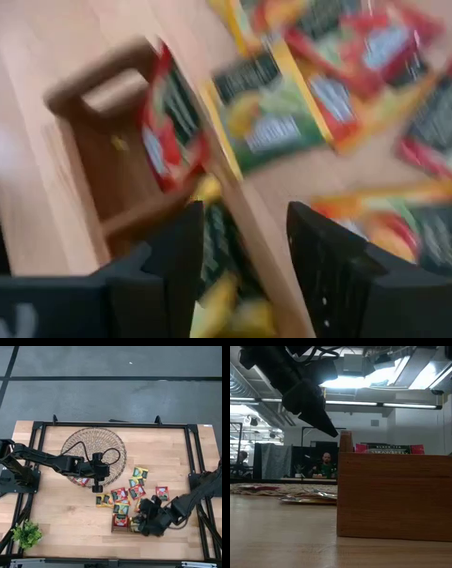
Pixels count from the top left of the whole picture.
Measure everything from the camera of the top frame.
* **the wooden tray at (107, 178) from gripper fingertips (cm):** 11.5
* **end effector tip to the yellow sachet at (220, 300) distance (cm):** 5.1
